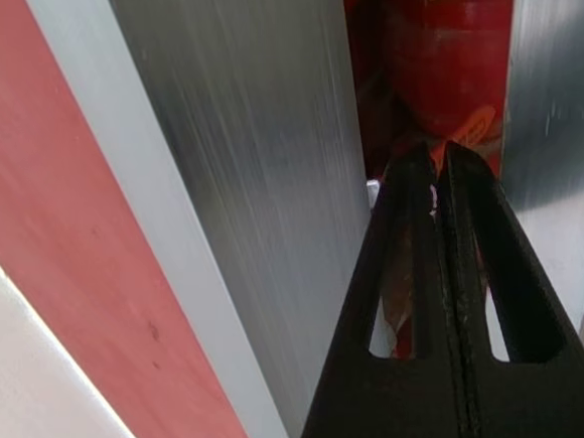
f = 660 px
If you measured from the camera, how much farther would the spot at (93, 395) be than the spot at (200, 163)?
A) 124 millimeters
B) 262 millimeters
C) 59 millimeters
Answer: B
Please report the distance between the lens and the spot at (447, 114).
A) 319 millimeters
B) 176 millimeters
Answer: A
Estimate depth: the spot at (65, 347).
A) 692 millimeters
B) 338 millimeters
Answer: B
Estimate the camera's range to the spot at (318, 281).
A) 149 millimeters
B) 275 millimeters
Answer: A
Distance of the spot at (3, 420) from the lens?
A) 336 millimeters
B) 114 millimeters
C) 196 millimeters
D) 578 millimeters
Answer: A
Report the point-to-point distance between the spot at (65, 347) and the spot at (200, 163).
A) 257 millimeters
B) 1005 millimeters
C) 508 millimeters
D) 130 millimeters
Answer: A
